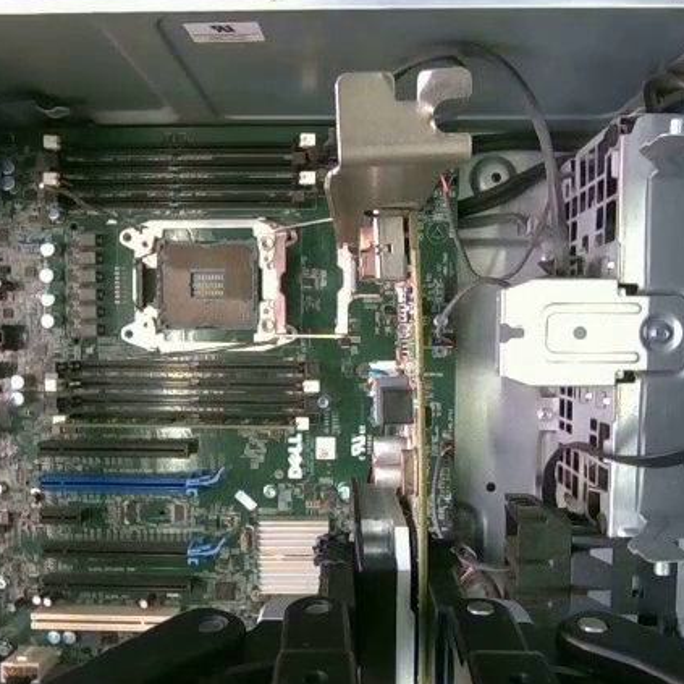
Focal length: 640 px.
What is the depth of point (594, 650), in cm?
9.5
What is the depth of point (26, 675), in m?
0.355
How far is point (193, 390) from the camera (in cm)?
37.2
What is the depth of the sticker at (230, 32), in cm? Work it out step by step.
True size ~ 3.1 cm
Edges: (188, 32), (262, 32)
Apparent size = 262 - 188 = 74 px
Distance from the camera = focal length * true size / apparent size = 640 * 3.1 / 74 = 26.8 cm
